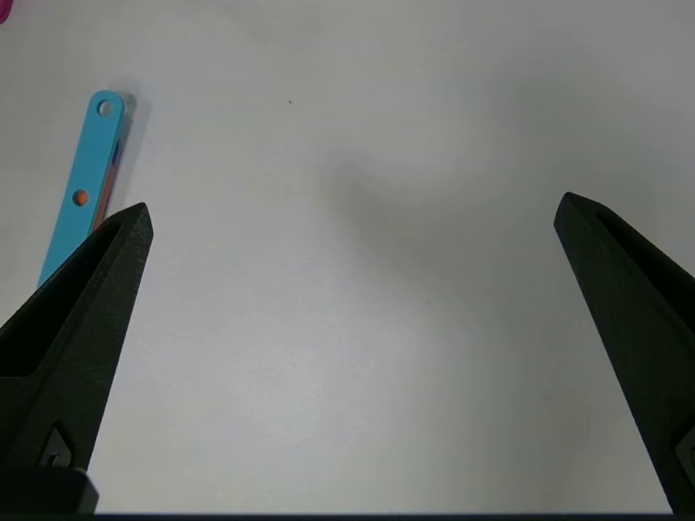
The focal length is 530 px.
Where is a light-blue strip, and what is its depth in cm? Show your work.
Position in the image: (85, 180)
Edge pixels: (66, 186), (109, 198)
Size in pixels = sqrt((109 - 66)^2 + (198 - 186)^2) = 45 px
Physical size: about 2.3 cm
Distance from the camera = focal length * physical size / size in pixels = 530 * 2.3 / 45 = 27.1 cm
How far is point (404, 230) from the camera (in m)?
0.264
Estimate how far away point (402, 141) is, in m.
0.268
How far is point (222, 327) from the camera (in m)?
0.275
